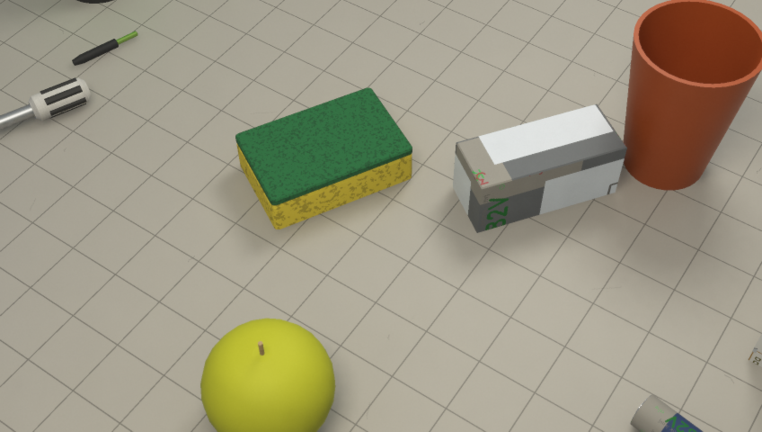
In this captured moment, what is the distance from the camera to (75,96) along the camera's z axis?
720 millimetres

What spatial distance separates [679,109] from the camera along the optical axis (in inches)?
23.99

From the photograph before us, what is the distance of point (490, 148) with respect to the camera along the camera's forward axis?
0.643 metres

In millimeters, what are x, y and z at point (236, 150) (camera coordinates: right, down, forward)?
(-101, -46, 706)

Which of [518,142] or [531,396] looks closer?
[531,396]

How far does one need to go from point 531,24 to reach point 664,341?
292mm

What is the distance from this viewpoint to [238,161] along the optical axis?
27.53 inches

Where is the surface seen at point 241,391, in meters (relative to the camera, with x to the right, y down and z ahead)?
(-0.072, 0.090, 0.518)

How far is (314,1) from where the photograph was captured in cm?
80.5

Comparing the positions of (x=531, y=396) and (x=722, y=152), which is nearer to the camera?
(x=531, y=396)

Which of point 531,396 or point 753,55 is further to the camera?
point 753,55

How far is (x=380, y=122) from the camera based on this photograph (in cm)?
67.7

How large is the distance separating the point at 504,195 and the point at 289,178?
0.451ft

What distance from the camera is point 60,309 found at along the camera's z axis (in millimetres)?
624

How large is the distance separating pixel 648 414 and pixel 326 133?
0.272 meters

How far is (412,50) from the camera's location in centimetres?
76.8

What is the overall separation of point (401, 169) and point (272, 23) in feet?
0.633
